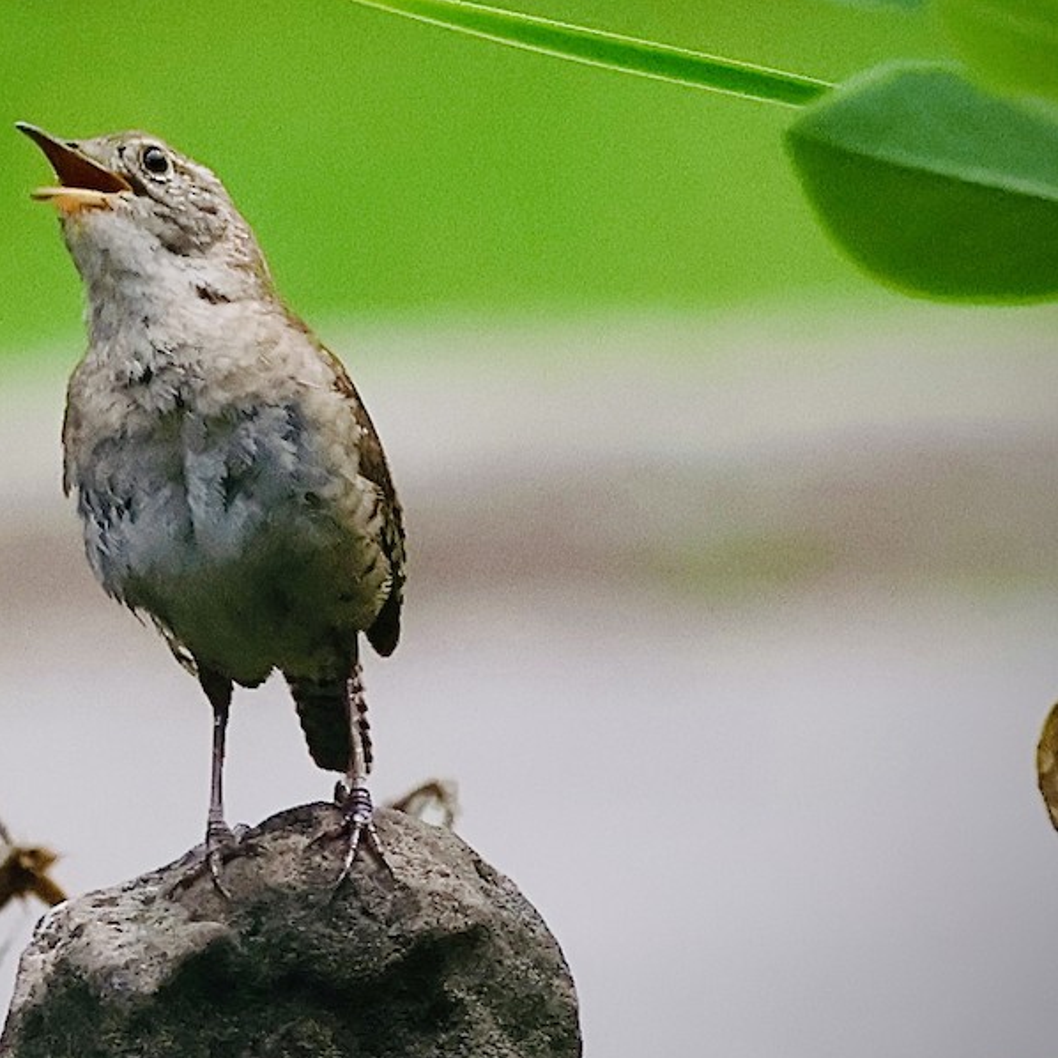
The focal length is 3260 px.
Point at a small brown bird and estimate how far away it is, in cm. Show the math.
Pixel: (223, 460)
Edges: (108, 137), (358, 850)
Size in pixels = sqrt((358 - 108)^2 + (850 - 137)^2) = 756 px
True size: about 9.9 cm
Depth = focal length * true size / size in pixels = 3260 * 9.9 / 756 = 42.7 cm
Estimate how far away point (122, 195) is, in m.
0.431
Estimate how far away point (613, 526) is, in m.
0.471
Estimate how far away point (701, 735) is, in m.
0.468
